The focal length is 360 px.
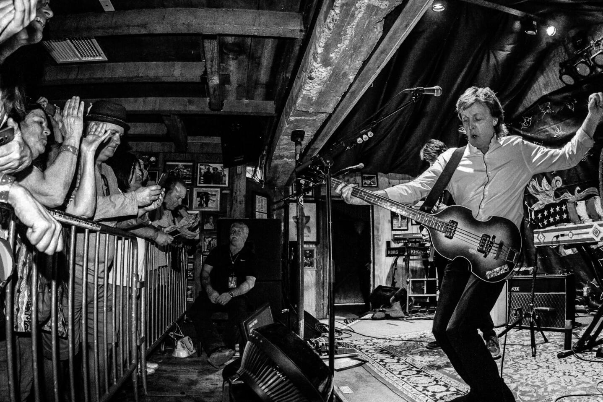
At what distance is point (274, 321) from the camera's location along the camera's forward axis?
8.38 feet

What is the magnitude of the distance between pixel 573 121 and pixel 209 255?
17.4 ft

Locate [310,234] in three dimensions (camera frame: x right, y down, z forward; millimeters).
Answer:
(181, 701, 7519)

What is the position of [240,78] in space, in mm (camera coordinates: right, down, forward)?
(-773, -1555, 4482)

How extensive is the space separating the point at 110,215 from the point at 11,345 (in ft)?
5.24

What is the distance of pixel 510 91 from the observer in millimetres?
5404

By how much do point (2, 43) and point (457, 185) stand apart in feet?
8.34

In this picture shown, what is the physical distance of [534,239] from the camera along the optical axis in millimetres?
3963

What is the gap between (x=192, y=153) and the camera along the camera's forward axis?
706 cm

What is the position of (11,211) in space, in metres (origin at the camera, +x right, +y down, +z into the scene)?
(-1.08, 0.04, 1.30)

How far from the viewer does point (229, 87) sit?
4.69 meters

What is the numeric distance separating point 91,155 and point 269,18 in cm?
183

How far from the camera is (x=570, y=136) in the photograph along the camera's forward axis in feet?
16.5

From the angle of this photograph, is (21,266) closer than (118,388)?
Yes

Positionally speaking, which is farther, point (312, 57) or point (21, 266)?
point (312, 57)

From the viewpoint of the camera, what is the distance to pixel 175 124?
18.2ft

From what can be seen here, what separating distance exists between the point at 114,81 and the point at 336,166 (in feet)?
13.3

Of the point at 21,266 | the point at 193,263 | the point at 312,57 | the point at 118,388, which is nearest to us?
the point at 21,266

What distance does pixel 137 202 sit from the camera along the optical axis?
9.45ft

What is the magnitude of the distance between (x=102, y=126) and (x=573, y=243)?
13.9 feet

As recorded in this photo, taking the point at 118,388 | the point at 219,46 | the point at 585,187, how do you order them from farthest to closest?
the point at 585,187 → the point at 219,46 → the point at 118,388

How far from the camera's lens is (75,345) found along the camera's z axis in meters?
2.02

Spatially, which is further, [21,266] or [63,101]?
[63,101]
